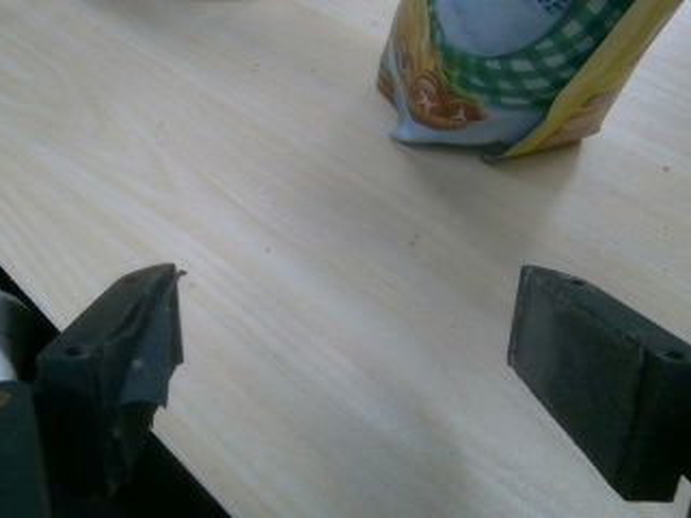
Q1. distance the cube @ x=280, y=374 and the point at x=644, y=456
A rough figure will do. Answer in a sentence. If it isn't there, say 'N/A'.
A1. N/A

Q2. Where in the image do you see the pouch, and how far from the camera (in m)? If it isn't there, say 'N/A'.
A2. x=515, y=74, 0.14 m

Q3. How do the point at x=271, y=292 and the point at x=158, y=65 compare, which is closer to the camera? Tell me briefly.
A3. Closer: the point at x=271, y=292

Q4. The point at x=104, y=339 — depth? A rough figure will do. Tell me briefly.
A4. Approximately 0.06 m.

